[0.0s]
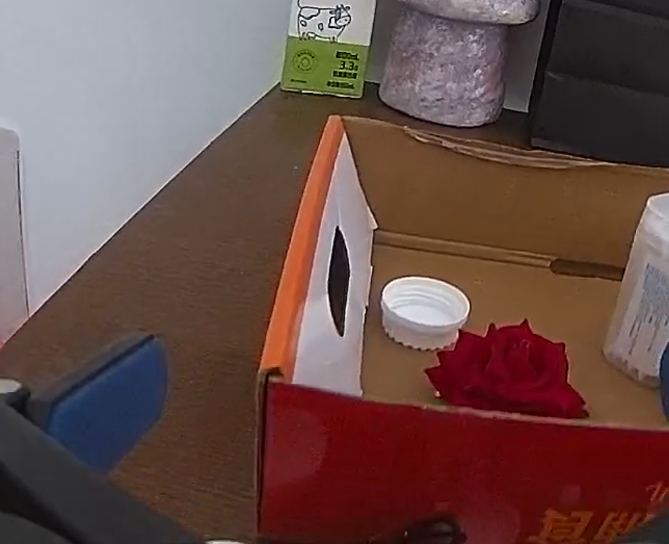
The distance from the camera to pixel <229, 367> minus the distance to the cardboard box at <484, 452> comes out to 12 centimetres.
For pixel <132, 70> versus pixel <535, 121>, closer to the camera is pixel <535, 121>.
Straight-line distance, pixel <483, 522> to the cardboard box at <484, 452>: 3 centimetres.
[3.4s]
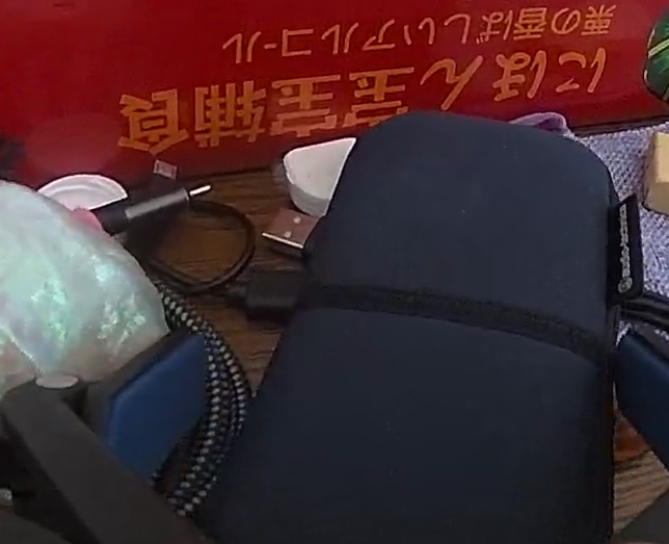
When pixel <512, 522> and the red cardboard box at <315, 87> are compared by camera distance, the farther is the red cardboard box at <315, 87>.
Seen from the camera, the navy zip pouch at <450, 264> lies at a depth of 16 centimetres.
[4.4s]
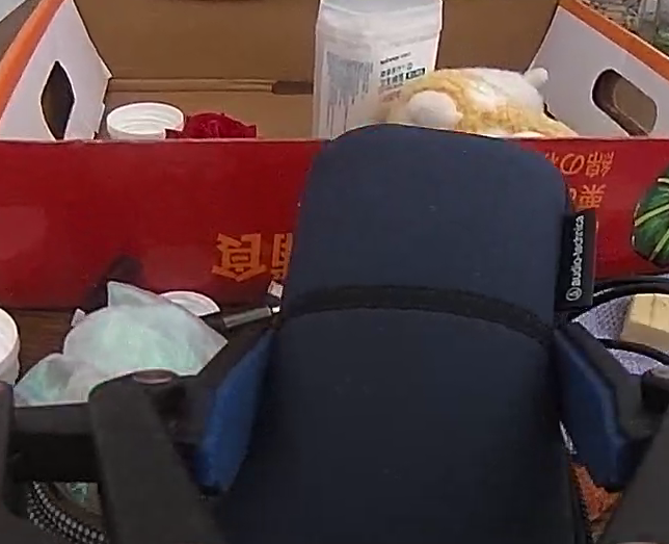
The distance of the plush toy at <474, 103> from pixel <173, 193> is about 15 centimetres.
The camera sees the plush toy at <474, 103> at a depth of 34 centimetres.
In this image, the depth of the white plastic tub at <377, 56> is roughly 37 centimetres.
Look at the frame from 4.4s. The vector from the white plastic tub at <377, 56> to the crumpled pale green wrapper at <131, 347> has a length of 23 centimetres.
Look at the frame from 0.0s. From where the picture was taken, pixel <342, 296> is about 32 centimetres away.
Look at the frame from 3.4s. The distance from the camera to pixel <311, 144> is 23 centimetres.
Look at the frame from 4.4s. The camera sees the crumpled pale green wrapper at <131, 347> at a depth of 20 centimetres.
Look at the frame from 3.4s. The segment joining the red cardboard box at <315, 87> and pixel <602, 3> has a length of 9 centimetres.
